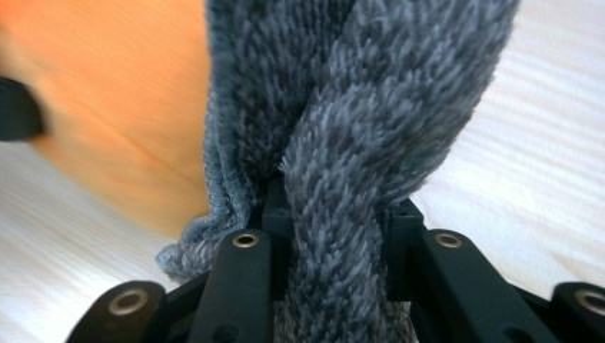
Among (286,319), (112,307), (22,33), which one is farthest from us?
(22,33)

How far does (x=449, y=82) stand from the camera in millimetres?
63

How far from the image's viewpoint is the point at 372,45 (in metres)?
0.064

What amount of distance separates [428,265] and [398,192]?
2.0 centimetres

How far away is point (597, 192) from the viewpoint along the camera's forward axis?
0.169 m

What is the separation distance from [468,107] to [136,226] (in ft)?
0.534

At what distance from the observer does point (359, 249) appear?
7.1cm

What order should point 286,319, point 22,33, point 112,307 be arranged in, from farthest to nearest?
point 22,33, point 286,319, point 112,307

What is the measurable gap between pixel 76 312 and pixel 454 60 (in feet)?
0.614

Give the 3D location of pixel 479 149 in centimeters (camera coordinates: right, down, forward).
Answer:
(10.2, -1.3, 17.9)

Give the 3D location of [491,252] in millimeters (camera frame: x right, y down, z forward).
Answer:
(96, 41, 158)

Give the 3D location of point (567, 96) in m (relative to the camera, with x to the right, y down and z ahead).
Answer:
(0.164, -0.046, 0.191)

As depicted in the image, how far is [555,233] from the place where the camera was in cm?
16.1

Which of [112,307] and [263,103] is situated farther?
[263,103]

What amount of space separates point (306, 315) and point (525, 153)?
170 mm

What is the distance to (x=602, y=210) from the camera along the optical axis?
0.165 metres

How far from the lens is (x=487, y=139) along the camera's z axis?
0.181m

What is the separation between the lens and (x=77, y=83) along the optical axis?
0.329 ft

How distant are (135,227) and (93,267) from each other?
27 millimetres

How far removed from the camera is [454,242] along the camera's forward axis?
0.236 feet

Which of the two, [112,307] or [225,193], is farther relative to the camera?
[225,193]

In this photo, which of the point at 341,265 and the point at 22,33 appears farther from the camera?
the point at 22,33
